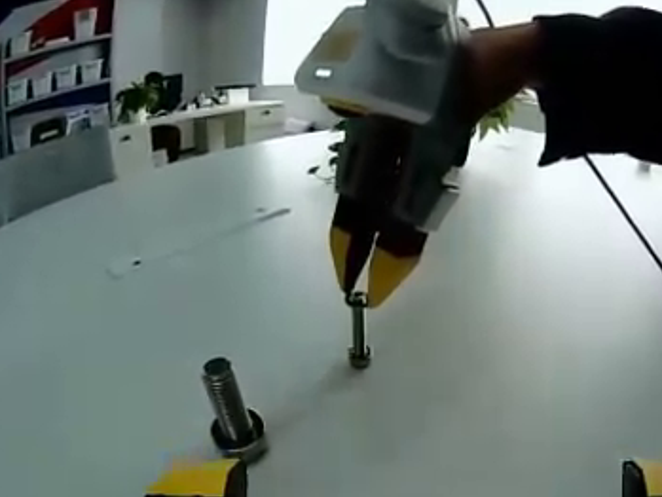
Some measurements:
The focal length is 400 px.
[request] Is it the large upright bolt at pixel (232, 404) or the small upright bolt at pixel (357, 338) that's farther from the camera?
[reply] the small upright bolt
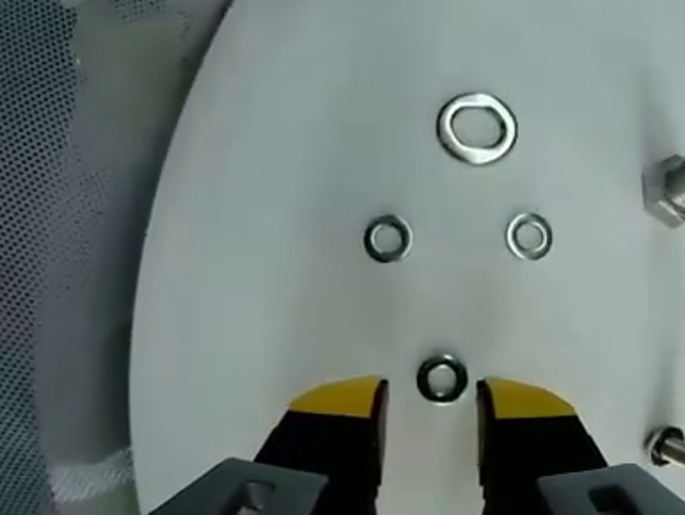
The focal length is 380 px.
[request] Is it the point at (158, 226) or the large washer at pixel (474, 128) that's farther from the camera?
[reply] the point at (158, 226)
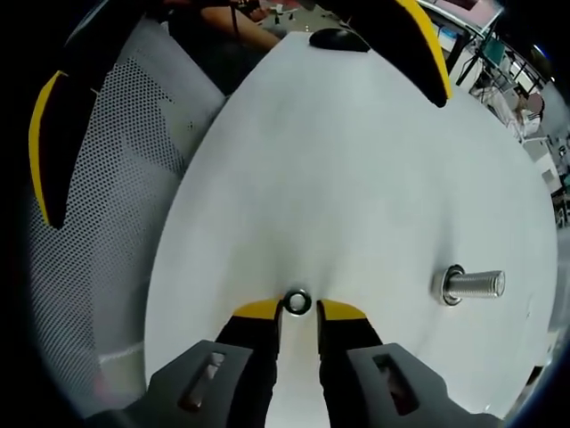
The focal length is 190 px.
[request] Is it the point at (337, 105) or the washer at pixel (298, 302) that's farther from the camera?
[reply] the point at (337, 105)
